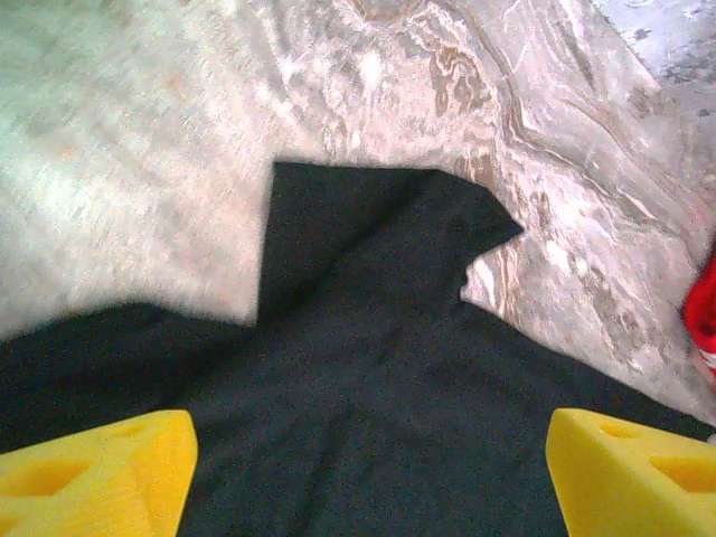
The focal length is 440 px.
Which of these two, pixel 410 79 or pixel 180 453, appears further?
pixel 410 79

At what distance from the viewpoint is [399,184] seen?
289 millimetres

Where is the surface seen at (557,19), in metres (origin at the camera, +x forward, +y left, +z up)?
(0.340, -0.152, 0.195)

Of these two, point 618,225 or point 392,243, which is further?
point 618,225

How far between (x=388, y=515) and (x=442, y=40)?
331mm

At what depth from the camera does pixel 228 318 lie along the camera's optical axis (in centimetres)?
25.4

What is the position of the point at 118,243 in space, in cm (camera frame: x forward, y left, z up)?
(22.6, 12.7, 1.3)

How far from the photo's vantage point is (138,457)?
0.239 ft

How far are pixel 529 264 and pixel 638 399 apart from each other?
209mm

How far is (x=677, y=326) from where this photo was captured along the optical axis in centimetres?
45.6

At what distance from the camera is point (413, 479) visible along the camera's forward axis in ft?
1.03

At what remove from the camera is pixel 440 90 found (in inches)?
11.84

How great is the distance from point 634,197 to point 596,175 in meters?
0.06

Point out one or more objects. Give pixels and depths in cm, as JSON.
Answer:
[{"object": "black cloth", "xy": [370, 335], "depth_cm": 28.3}]

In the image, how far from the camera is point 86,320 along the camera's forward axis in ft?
0.73

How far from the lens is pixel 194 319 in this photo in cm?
24.3

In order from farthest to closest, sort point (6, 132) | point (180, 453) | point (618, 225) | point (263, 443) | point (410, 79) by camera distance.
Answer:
point (618, 225), point (410, 79), point (263, 443), point (6, 132), point (180, 453)

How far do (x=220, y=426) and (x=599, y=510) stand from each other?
217 mm
